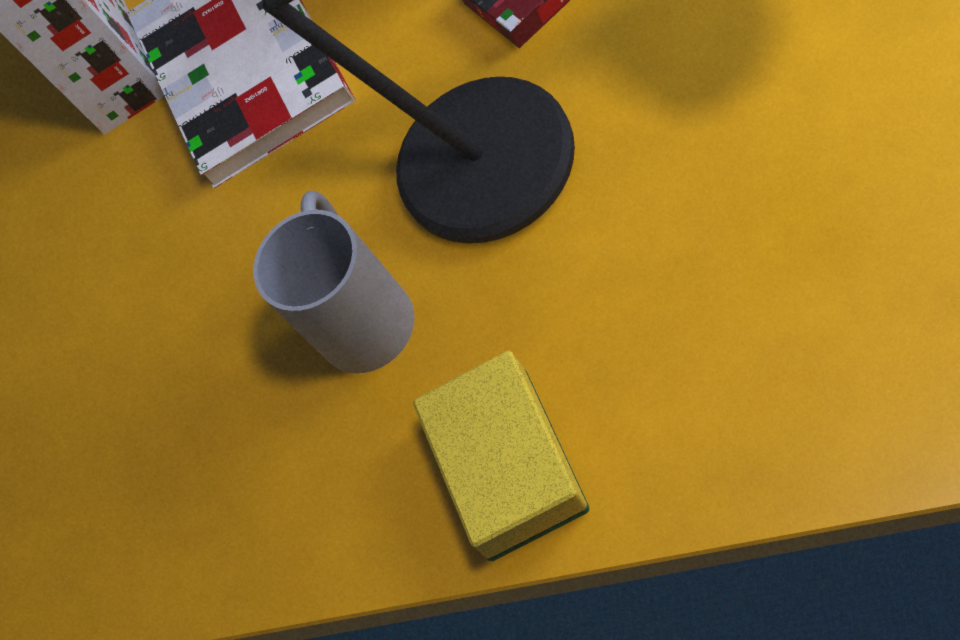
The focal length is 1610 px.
Q: distance from the book at [236, 79] to the mug at [313, 269]? (Unit: cm) Round it.
A: Around 21cm.
Q: In this picture, how far from the camera is the sponge at [500, 457]? (Unit: cm) Round it.
A: About 100cm from the camera.
Q: How far from the camera would you say the book at [236, 79] is? (Unit: cm) Round it.
A: Estimated at 122cm.
Q: Camera distance of the mug at [313, 269]? (Unit: cm) Round it.
A: About 109cm from the camera.
Q: Pick the farther one: pixel [558, 192] or pixel [123, 16].
A: That's pixel [123, 16].
Q: distance from camera to pixel [134, 322]? (Unit: cm) Round it.
A: That's 118cm.
Q: How far from the camera would you say pixel [111, 259] is? (Unit: cm) Round it.
A: The depth is 121cm.
